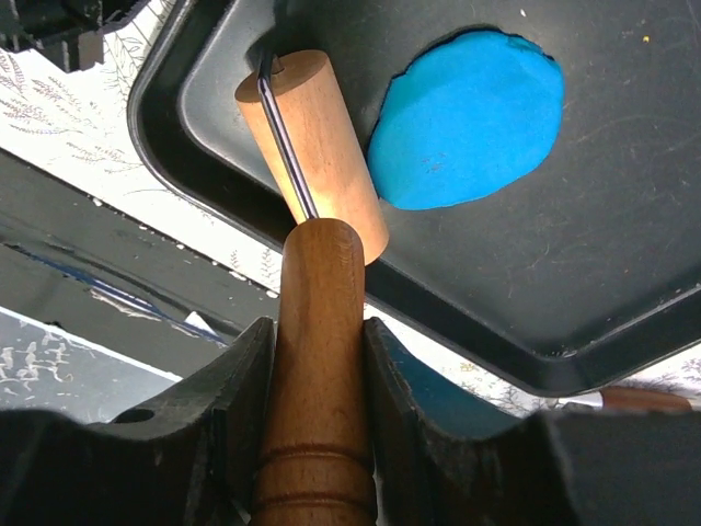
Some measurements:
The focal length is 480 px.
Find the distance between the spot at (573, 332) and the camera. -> ~0.336 m
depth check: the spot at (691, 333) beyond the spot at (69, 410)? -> no
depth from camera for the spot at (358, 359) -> ~0.124 m
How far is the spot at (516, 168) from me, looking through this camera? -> ~0.237 m
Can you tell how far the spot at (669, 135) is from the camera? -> ~0.234 m
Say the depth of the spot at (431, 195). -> ~0.247 m
